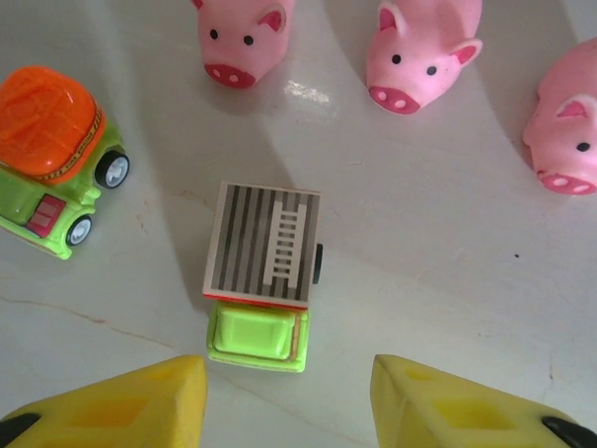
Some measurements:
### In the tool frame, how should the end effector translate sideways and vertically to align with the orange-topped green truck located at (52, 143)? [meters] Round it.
0.06 meters left / 0.05 meters up

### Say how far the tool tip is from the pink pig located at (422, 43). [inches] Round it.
4 inches

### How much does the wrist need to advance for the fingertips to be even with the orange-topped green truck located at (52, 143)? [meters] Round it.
0.03 meters

